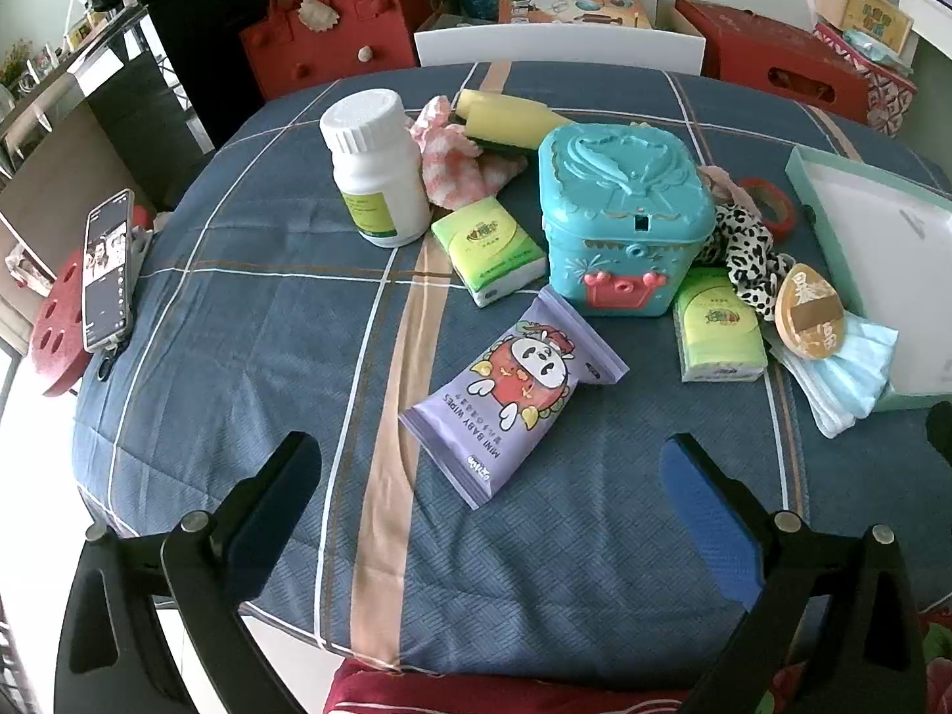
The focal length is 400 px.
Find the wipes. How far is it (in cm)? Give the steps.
Pixel: (510, 396)
Opposite edges: (436, 465), (590, 329)
Apparent span = √((590 - 436)² + (465 - 329)²) = 205 px
Actual span ≈ 10.1 cm
Distance from the camera = focal length · actual span / apparent span = 400 · 10.1 / 205 = 19.7 cm
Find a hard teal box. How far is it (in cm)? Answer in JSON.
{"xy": [619, 211], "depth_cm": 15.6}
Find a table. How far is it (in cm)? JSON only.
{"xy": [226, 329], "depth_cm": 24.8}
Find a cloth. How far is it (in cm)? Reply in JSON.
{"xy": [456, 159], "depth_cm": 24.7}
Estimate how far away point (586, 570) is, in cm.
15.2
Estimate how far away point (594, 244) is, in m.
0.165
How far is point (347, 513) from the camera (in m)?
0.178
